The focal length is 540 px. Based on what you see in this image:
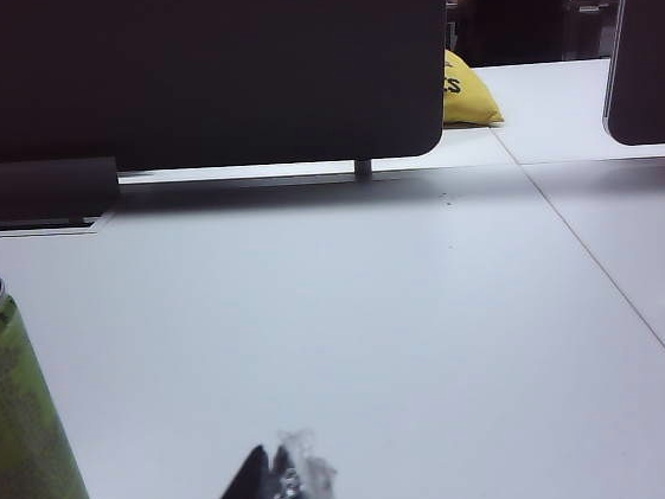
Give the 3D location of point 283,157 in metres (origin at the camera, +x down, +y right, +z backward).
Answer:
(-0.117, -0.061, -0.677)

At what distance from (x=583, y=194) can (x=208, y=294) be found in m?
0.41

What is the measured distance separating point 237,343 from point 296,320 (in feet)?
0.16

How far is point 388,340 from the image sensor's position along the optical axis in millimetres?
389

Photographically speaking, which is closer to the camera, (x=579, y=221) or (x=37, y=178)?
(x=579, y=221)

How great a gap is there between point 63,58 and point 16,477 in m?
0.56

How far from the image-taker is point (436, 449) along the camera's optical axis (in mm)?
301

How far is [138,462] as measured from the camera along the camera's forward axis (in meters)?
0.31

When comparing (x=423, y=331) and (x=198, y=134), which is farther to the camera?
(x=198, y=134)

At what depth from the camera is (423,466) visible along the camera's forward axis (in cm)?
29.2

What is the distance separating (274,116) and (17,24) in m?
0.31

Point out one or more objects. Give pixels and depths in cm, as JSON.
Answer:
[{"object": "metal can", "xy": [1, 418], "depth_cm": 19.5}, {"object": "yellow bag", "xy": [467, 95], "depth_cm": 87.7}]

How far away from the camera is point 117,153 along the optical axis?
0.69m

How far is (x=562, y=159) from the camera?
27.43 inches

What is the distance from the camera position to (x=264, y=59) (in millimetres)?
618

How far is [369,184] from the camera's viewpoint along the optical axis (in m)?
0.67

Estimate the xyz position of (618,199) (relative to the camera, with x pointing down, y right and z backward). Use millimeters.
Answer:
(-53, 301, -577)

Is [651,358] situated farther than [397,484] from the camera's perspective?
Yes
